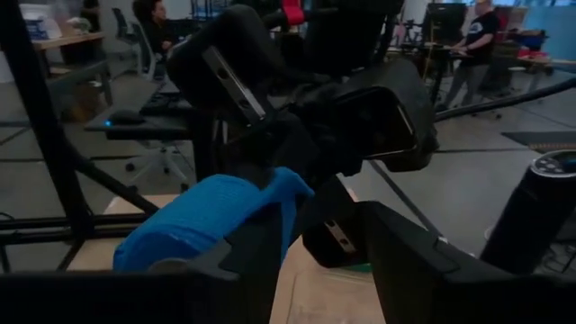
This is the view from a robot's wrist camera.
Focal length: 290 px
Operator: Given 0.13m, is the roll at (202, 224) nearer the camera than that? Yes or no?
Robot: yes
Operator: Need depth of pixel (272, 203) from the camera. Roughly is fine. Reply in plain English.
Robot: The camera is 0.1m from pixel (272, 203).
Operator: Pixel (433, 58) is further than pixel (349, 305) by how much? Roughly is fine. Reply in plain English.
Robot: 3.4m.
